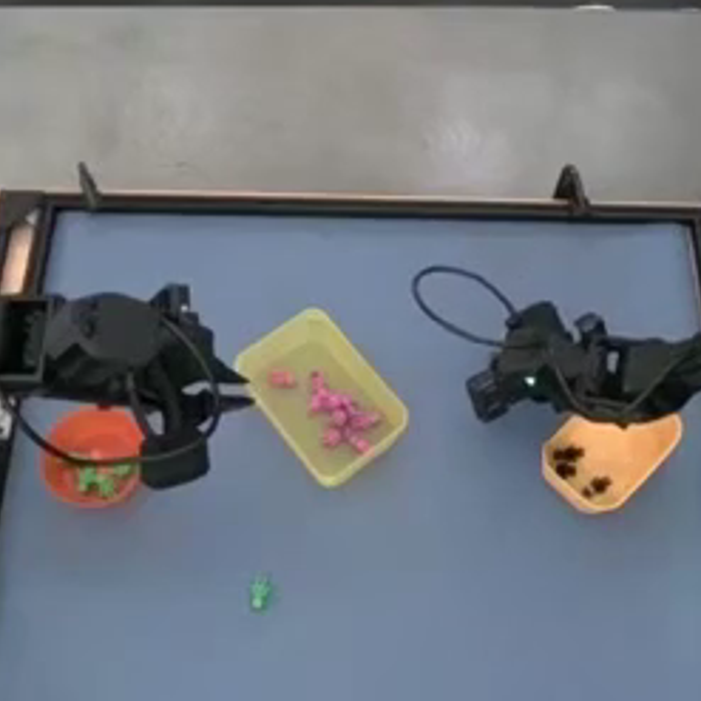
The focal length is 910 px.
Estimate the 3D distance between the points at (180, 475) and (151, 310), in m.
0.167
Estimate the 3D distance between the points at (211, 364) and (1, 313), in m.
0.172
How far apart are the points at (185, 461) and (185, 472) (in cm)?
1.1
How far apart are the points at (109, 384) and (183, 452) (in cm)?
8.5
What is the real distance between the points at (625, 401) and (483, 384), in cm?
17.6
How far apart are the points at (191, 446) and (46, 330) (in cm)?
15.6
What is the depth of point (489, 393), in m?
1.016
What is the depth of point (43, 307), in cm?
74.0
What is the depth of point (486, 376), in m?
1.016
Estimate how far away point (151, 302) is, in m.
0.856
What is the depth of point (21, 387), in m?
0.715
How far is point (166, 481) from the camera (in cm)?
79.4
